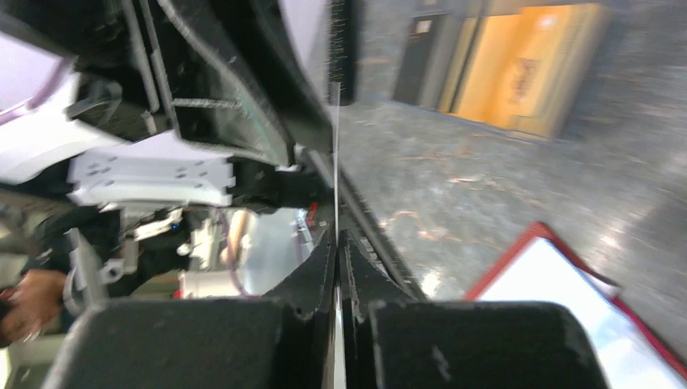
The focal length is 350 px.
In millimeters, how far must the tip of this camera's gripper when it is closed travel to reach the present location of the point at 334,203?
390

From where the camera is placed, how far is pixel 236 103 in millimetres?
160

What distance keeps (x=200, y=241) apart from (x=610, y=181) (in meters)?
1.472

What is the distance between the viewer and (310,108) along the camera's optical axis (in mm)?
158

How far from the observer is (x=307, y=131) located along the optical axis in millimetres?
165

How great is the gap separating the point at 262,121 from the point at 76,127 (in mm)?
263

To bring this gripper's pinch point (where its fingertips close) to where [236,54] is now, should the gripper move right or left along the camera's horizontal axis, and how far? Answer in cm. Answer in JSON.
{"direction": "left", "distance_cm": 4.5}

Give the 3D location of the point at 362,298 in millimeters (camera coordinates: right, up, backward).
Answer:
(5, -22, -76)

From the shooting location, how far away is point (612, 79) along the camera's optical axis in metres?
0.218

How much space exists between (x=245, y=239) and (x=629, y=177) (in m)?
0.926

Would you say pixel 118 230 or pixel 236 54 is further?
pixel 118 230

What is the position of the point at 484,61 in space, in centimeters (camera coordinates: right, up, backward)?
(12.3, 11.7, -30.1)

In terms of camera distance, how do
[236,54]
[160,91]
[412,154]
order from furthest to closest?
[412,154] → [160,91] → [236,54]

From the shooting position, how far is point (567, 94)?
242 millimetres

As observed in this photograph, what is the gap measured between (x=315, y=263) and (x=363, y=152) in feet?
1.279

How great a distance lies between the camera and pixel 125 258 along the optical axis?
0.877 m

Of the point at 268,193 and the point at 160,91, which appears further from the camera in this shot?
the point at 268,193

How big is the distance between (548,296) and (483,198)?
3.65 inches

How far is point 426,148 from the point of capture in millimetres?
368

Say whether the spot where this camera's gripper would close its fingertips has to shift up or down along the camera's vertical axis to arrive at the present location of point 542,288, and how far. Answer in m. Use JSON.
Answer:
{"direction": "down", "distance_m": 0.046}

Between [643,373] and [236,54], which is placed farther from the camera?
[643,373]

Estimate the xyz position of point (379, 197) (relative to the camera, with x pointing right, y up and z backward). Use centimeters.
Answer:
(4.7, -0.2, -43.8)

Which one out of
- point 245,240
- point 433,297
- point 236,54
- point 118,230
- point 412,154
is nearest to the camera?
point 236,54

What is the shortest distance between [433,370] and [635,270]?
23.7 centimetres

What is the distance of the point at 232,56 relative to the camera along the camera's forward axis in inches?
6.03

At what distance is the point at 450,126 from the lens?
340 mm

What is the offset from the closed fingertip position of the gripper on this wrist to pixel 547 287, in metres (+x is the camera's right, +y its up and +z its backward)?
(0.141, -0.045, -0.087)
